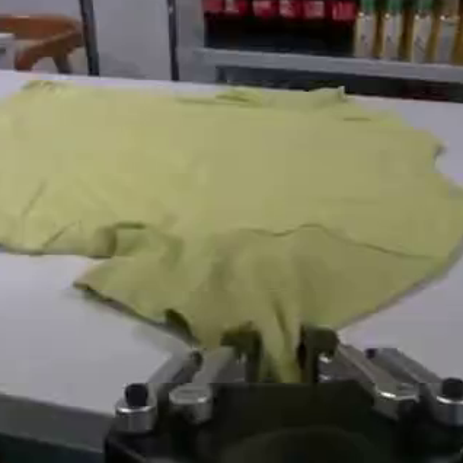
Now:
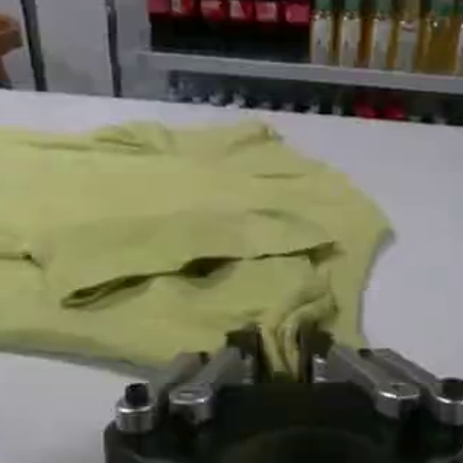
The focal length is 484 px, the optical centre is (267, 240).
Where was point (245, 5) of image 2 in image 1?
[294, 4]
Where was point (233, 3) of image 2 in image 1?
[283, 2]
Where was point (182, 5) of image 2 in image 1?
[235, 4]
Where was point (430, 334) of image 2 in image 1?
out of view
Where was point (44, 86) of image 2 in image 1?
hidden
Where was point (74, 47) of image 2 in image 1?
[128, 46]
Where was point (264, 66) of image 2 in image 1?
[311, 60]
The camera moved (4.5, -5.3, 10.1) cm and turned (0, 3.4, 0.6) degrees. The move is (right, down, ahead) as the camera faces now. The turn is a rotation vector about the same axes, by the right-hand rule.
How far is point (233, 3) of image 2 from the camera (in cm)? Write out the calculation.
In image 1: (283, 2)
Lens distortion: small
Corrected for the turn = (283, 2) rotated by (0, -3.4, -0.6) degrees = (252, 2)
Parallax in x = 252 - 233 = 19 px
Pixels from centre = 252 - 267 = -15 px
Depth = (focal length * move right - pixels from centre * move ahead) / parallax = (484 * 4.5 - (-15) * 10.1) / 19 = (2178 - (-151.5)) / 19 = 2329.5 / 19 = 122.6 cm
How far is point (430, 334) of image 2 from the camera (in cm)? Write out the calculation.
In image 1: out of view, so can't triangulate
Estimated depth ~ 24.2 cm
